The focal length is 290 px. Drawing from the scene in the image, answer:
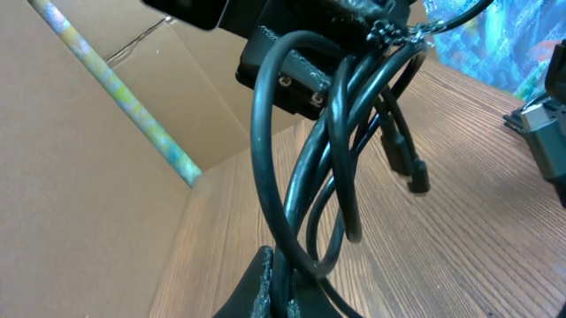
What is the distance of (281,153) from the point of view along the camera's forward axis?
2.632 ft

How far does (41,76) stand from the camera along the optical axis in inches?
23.55

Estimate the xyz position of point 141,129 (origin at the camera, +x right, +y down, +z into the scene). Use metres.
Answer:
(-0.423, -0.089, 0.847)

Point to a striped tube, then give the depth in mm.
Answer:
(116, 88), 802 mm

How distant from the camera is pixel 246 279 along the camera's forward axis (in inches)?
2.74

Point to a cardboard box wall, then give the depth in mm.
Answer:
[89, 177], 598 mm

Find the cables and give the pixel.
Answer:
(301, 168)

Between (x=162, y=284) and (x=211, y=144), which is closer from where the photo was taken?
(x=162, y=284)

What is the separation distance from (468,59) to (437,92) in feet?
0.937

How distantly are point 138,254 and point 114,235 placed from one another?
6.9cm

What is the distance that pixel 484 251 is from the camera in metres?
0.351

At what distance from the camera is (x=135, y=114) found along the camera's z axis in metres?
0.839

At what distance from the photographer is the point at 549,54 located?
822mm

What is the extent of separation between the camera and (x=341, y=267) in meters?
0.435

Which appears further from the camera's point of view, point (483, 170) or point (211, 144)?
point (211, 144)

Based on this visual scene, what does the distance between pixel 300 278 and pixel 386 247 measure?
39.5cm

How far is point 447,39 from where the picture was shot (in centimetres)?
79.2

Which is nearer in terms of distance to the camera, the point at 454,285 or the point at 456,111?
the point at 454,285

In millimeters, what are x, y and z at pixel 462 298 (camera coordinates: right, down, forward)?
(205, 159, 325)
